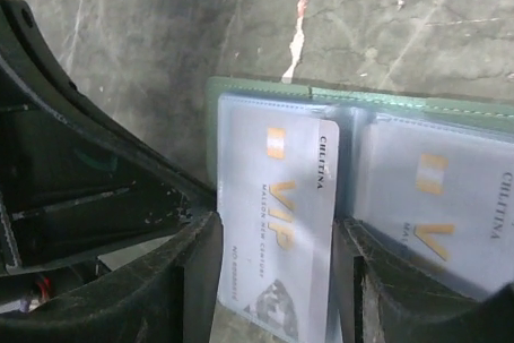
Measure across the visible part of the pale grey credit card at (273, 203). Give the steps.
Real size ~ 8.9 cm
Edges: (266, 327), (280, 105)
Apparent size = sqrt((280 - 266)**2 + (327 - 105)**2) = 222 px
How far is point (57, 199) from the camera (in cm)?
17.2
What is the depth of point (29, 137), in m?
0.162
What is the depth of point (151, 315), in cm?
8.3
